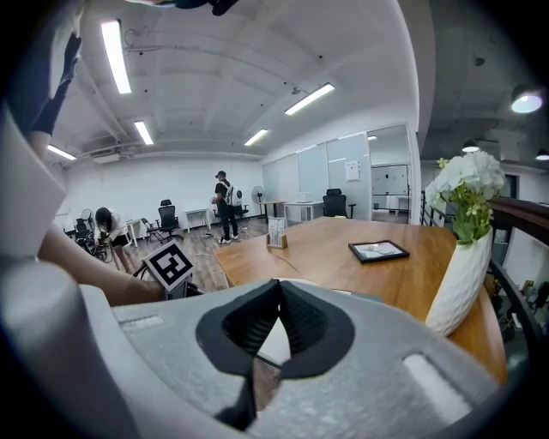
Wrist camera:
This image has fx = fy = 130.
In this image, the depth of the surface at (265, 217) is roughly 5487 millimetres.
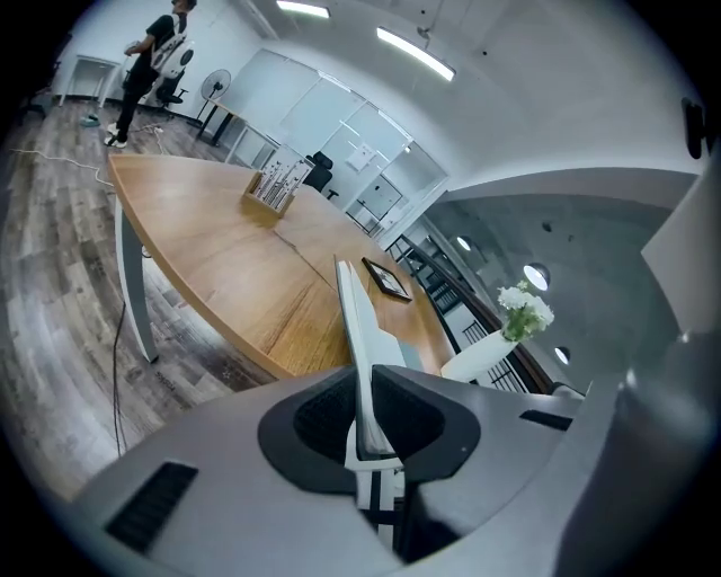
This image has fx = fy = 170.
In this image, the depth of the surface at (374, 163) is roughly 2776 millimetres.
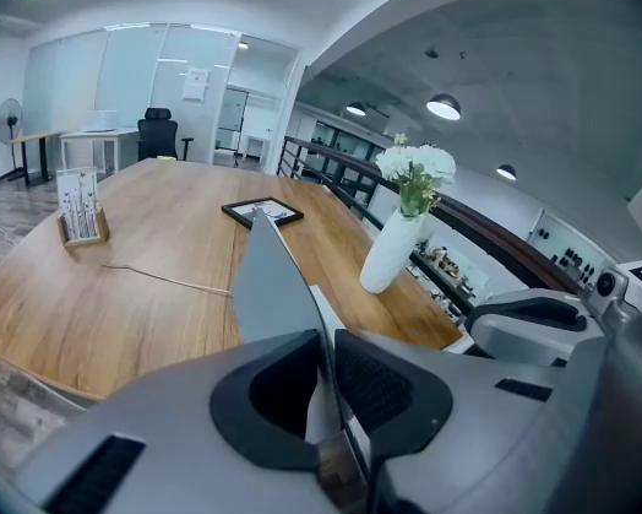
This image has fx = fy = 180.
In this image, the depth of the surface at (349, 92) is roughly 3998 millimetres.
